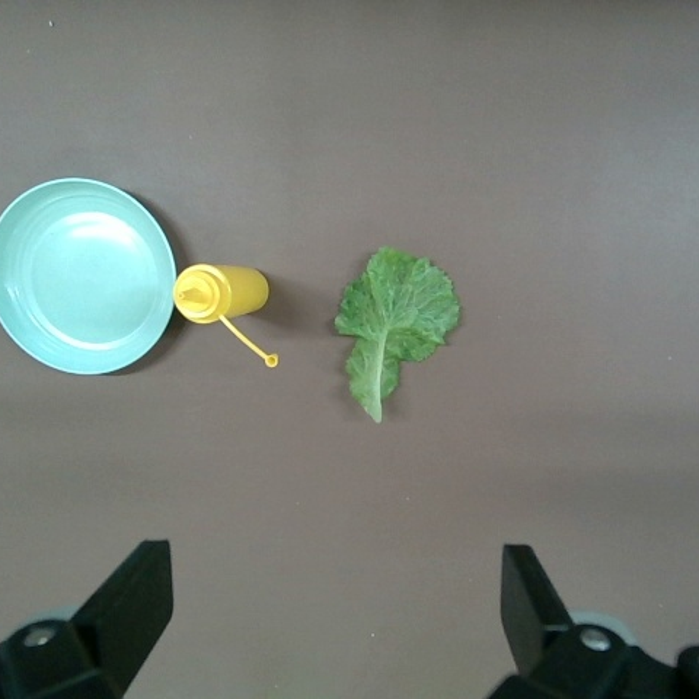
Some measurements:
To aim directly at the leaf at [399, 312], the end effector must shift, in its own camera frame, up.
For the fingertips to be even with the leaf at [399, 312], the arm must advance 418 mm.
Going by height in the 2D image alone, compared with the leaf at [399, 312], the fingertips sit lower.
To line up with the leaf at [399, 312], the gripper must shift right.
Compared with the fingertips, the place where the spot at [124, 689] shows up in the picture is lower.
